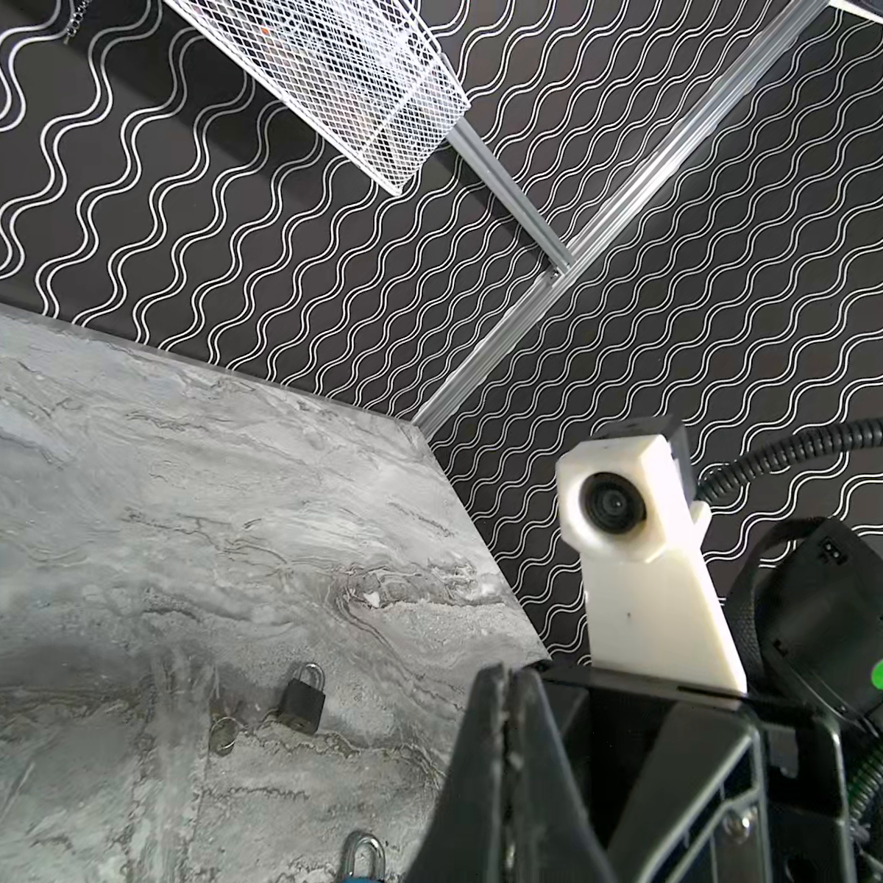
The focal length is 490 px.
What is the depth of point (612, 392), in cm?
79.7
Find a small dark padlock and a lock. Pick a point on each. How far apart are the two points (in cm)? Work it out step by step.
Small dark padlock: at (301, 703), depth ≈ 38.4 cm
Lock: at (360, 841), depth ≈ 35.3 cm
Gap in the image plane ≈ 9.3 cm
Depth gap = 38.4 - 35.3 = 3.1 cm
Straight-line distance = sqrt(gap in the image plane^2 + depth gap^2) = sqrt(9.3^2 + 3.1^2) = 9.8 cm
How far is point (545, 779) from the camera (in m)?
0.067
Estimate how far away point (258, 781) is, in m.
0.338
